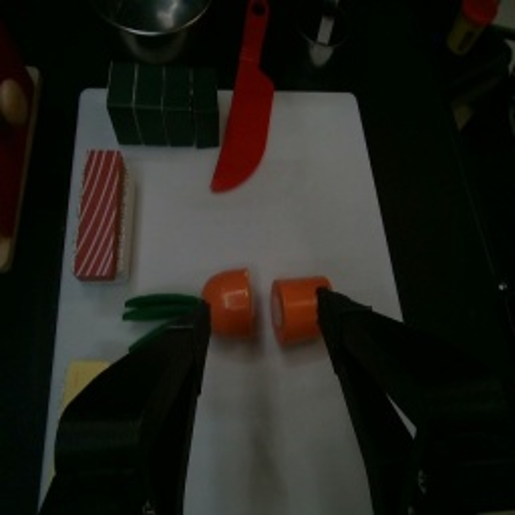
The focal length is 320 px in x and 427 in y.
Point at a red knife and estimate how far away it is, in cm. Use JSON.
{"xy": [244, 145], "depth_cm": 29.2}
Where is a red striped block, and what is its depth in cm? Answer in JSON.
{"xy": [101, 208], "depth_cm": 22.3}
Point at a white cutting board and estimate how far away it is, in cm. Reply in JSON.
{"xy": [274, 433], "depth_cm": 22.8}
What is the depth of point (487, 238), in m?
0.30
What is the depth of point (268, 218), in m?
0.28
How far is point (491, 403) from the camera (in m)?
0.07
